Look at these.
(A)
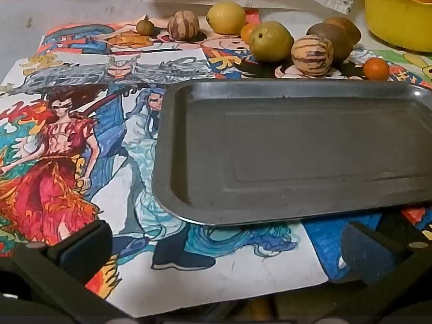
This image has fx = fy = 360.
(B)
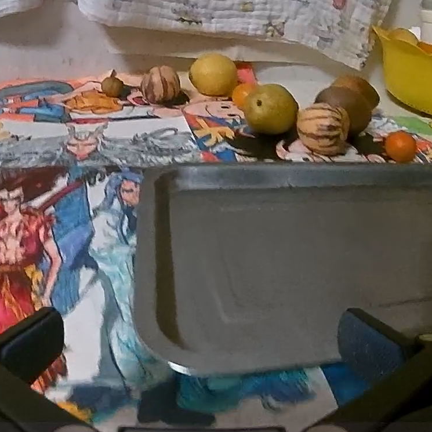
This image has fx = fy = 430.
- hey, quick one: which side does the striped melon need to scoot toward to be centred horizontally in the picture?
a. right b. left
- b.
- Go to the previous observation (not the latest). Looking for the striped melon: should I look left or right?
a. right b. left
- a.
